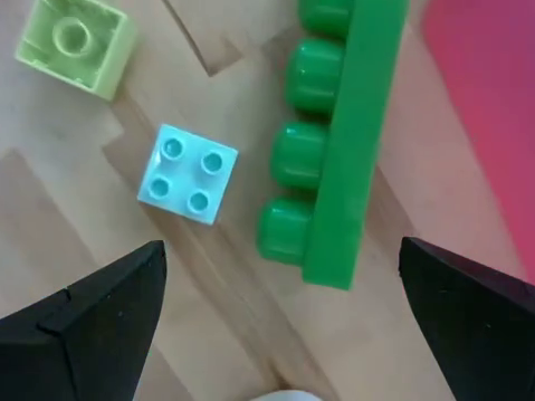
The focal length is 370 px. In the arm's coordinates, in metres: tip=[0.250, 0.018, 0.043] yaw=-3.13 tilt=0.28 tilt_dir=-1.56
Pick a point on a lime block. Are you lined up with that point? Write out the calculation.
Lime block: at (75, 38)
Where the gripper would land: (284, 238)
Gap right in the picture ≈ -0.078 m
Gap up in the picture ≈ 0.076 m
Picture right, in the arm's axes = (cos(yaw), sin(yaw)) = (cos(-3.13), sin(-3.13)) = (-1.000, -0.012)
Picture up, in the arm's axes = (-sin(yaw), cos(yaw)) = (0.012, -1.000)
Move = gap right × picture right + gap up × picture up = -0.078 × (-1.000, -0.012) + 0.076 × (0.012, -1.000) = (0.079, -0.075) m
Target = tip + move = (0.250, 0.018) + (0.079, -0.075) = (0.329, -0.057) m
Distance to move = √(0.079² + (-0.075)²) = 0.109 m
Lined up (within 0.02 m)? 0.109 ≥ 0.02, so no
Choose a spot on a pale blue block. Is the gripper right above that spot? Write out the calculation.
Pale blue block: at (187, 174)
Where the gripper would land: (284, 238)
Gap right in the picture ≈ -0.038 m
Gap up in the picture ≈ 0.024 m
Picture right, in the arm's axes = (cos(yaw), sin(yaw)) = (cos(-3.13), sin(-3.13)) = (-1.000, -0.012)
Picture up, in the arm's axes = (-sin(yaw), cos(yaw)) = (0.012, -1.000)
Move = gap right × picture right + gap up × picture up = -0.038 × (-1.000, -0.012) + 0.024 × (0.012, -1.000) = (0.038, -0.024) m
Target = tip + move = (0.250, 0.018) + (0.038, -0.024) = (0.288, -0.006) m
Distance to move = √(0.038² + (-0.024)²) = 0.045 m
Lined up (within 0.02 m)? 0.045 ≥ 0.02, so no
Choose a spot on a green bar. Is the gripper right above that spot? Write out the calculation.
Green bar: at (332, 133)
Where the gripper would land: (284, 238)
Gap right in the picture ≈ 0.017 m
Gap up in the picture ≈ 0.040 m
Picture right, in the arm's axes = (cos(yaw), sin(yaw)) = (cos(-3.13), sin(-3.13)) = (-1.000, -0.012)
Picture up, in the arm's axes = (-sin(yaw), cos(yaw)) = (0.012, -1.000)
Move = gap right × picture right + gap up × picture up = 0.017 × (-1.000, -0.012) + 0.040 × (0.012, -1.000) = (-0.017, -0.040) m
Target = tip + move = (0.250, 0.018) + (-0.017, -0.040) = (0.233, -0.022) m
Distance to move = √((-0.017)² + (-0.040)²) = 0.043 m
Lined up (within 0.02 m)? 0.043 ≥ 0.02, so no
